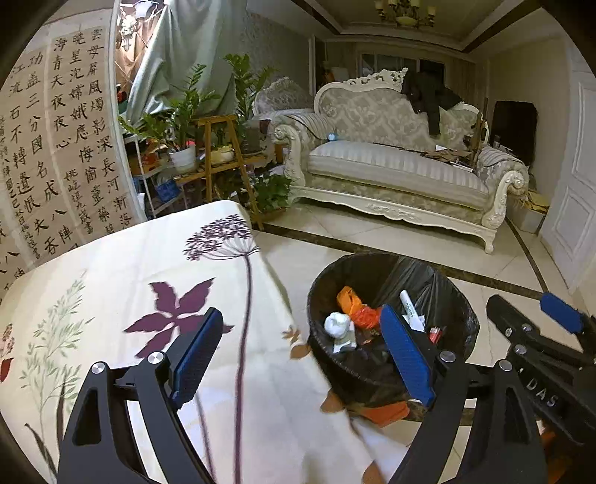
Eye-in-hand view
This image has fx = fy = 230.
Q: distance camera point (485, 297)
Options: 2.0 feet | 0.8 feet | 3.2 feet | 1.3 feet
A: 3.2 feet
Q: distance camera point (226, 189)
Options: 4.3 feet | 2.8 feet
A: 4.3 feet
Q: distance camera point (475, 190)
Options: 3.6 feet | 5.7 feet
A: 3.6 feet
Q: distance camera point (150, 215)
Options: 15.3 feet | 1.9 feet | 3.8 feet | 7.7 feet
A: 3.8 feet
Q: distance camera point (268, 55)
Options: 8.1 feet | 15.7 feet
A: 8.1 feet
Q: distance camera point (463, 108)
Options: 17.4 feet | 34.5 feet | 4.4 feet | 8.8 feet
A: 4.4 feet
